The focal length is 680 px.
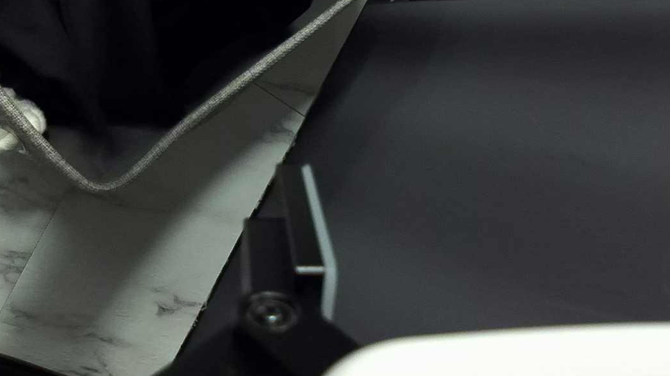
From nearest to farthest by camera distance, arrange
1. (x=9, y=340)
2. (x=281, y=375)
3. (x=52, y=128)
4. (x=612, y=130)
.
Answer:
(x=281, y=375) → (x=52, y=128) → (x=612, y=130) → (x=9, y=340)

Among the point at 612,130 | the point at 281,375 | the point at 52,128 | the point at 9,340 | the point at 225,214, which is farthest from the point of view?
the point at 225,214

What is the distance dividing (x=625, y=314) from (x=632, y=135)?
10.7 centimetres

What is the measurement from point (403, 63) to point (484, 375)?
0.522m

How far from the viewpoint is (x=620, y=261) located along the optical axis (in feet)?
1.324

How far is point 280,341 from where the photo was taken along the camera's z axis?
100mm

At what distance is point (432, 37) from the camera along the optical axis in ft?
1.876

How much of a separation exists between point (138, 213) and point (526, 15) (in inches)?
12.68

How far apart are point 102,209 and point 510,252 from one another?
288 mm

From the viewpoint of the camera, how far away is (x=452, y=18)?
56.4 centimetres

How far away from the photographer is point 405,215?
522mm

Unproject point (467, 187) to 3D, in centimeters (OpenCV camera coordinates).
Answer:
(8.9, -0.1, 49.5)

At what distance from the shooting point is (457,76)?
54.0cm

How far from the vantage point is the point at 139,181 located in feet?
1.669

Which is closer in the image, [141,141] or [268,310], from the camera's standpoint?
[268,310]

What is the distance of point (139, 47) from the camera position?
393 millimetres

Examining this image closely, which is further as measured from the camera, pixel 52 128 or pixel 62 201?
pixel 62 201

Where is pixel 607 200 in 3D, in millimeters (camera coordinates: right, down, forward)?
(152, 7, 421)

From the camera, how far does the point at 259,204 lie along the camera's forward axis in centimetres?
57.9

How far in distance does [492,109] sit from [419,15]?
0.425 feet

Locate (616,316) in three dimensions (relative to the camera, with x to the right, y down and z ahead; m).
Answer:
(0.144, 0.067, 0.388)

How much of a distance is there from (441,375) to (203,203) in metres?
0.482

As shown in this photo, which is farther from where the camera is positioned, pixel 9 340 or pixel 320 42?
pixel 320 42
